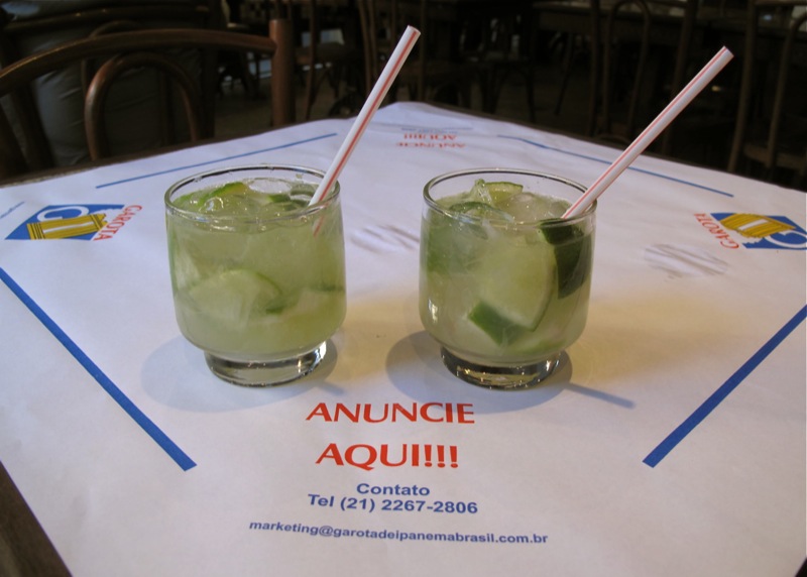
### Ignoring perspective, which is bigger, the glass rim at x=246, y=217 or the lime wedge at x=513, y=290?
(a) the lime wedge
(b) the glass rim
(b) the glass rim

### is the lime wedge at x=513, y=290 over 2 inches wide
(a) No
(b) Yes
(a) No

### Give your best guess for how wide the green cocktail drink at x=256, y=269 is.
(a) 6.4 inches
(b) 3.3 inches
(b) 3.3 inches

### If I'm looking through this camera, how far away is the red and white striped straw at x=367, y=111?
(a) 10.8 inches
(b) 16.3 inches
(c) 37.3 inches
(d) 24.7 inches
(b) 16.3 inches

